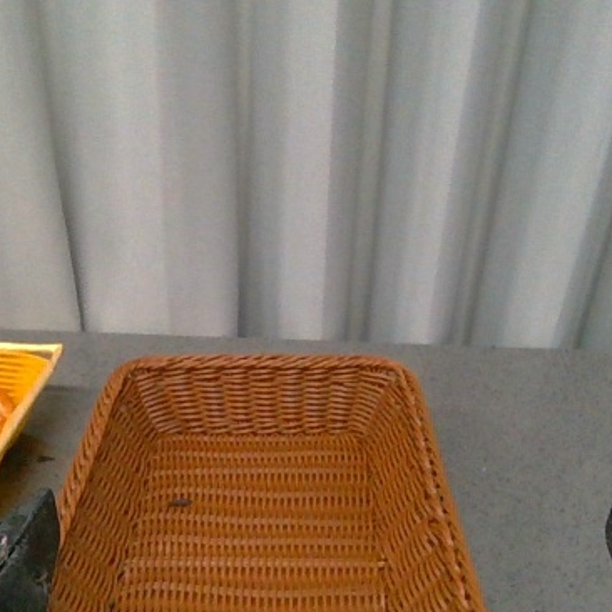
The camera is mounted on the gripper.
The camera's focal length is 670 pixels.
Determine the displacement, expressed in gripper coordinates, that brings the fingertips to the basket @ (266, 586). left 8 mm, down 264 mm, forward 213 mm
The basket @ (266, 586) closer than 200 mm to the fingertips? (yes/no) no
